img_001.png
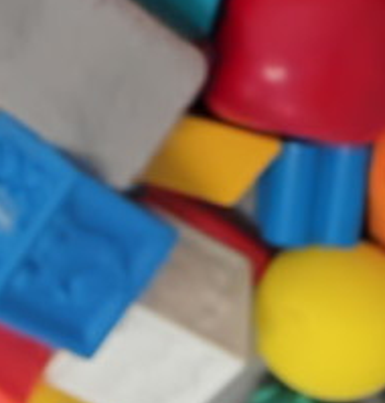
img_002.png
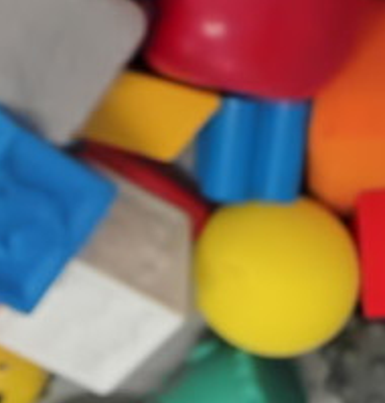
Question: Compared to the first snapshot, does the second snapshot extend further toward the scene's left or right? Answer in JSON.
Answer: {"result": "right"}

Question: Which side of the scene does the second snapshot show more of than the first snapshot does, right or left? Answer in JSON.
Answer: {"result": "right"}

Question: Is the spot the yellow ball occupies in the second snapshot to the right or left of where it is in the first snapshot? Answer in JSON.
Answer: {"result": "left"}

